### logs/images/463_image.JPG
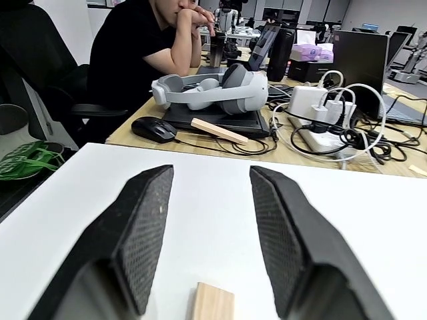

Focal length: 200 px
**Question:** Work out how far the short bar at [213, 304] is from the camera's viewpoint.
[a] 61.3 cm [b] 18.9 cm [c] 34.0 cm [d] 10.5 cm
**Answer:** b

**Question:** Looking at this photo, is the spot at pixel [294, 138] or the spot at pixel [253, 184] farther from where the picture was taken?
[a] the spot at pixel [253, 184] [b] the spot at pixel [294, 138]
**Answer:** b

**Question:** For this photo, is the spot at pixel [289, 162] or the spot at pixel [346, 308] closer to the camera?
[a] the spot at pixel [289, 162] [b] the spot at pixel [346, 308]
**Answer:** b

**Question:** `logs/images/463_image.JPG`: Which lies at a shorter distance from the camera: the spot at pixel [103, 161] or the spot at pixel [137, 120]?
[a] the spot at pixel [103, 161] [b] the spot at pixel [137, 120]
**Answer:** a

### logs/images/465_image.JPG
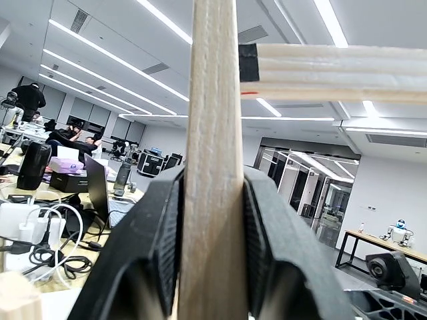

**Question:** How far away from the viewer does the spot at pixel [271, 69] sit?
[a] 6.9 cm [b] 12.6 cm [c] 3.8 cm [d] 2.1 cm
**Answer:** b

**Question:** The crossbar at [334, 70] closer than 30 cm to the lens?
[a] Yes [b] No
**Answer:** a

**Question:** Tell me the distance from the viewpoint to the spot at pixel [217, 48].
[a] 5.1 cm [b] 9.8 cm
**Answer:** b

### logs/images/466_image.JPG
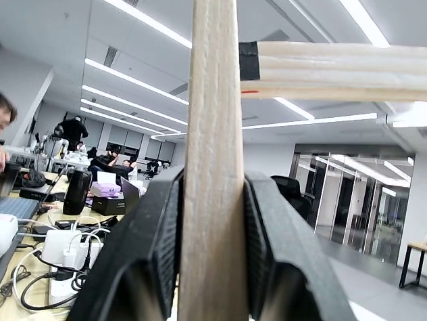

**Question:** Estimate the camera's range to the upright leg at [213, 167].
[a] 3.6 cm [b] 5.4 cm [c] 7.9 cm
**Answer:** c

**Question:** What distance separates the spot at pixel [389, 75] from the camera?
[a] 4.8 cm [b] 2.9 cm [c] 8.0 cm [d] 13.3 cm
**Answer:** d

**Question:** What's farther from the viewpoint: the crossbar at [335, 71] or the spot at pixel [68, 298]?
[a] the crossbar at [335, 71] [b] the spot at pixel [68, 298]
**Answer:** b

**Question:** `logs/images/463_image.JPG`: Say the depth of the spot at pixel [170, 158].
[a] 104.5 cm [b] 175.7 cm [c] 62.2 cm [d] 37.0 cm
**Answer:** d

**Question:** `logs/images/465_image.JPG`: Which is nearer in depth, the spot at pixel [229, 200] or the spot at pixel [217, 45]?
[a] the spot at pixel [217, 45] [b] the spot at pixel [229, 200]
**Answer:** b

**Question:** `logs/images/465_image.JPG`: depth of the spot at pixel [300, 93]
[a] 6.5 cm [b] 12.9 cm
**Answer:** b

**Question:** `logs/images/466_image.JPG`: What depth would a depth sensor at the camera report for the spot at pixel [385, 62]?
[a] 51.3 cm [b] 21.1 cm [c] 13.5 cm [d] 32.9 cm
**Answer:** c

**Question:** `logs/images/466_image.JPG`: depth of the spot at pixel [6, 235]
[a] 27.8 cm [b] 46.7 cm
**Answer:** b

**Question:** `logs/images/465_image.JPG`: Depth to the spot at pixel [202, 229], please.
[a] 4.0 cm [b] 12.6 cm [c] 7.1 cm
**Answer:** c

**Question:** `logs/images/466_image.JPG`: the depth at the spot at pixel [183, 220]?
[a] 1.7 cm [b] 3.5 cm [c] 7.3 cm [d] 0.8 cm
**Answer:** c

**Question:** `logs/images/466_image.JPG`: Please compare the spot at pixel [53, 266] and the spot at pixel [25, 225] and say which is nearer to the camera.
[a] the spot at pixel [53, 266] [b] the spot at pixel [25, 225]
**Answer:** a

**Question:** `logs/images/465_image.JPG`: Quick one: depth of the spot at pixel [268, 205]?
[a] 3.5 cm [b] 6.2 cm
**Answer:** b

